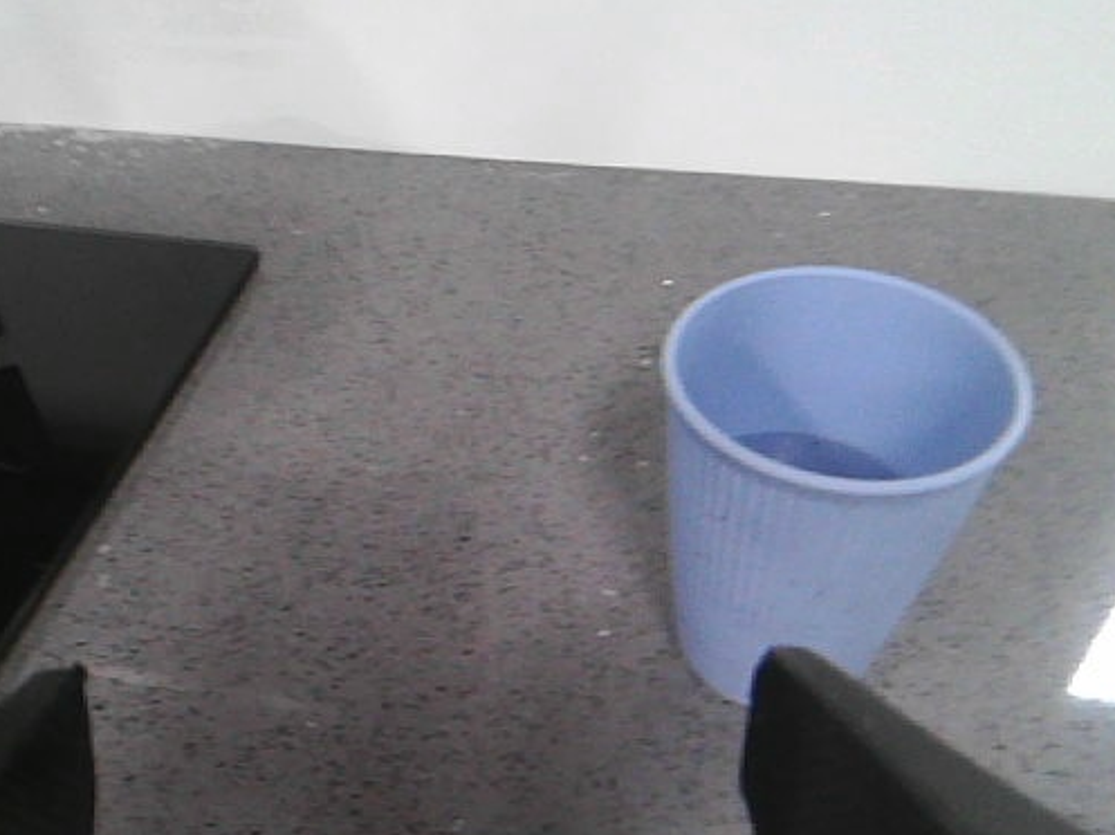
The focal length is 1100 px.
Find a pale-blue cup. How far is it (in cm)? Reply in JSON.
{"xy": [849, 407], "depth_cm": 28.5}
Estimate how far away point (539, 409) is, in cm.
41.4
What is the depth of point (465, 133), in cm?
53.5
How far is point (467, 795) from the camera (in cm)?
30.3
